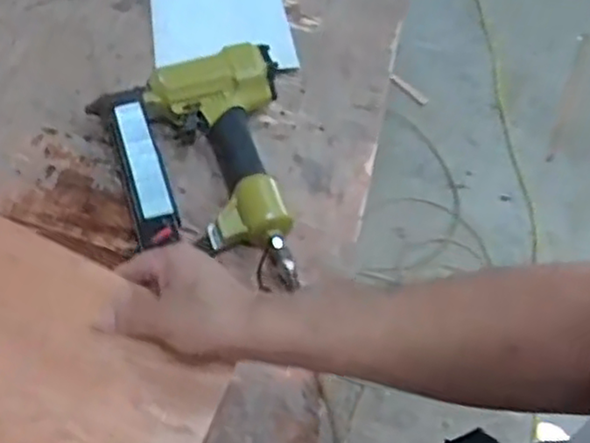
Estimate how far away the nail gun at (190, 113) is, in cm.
78.3
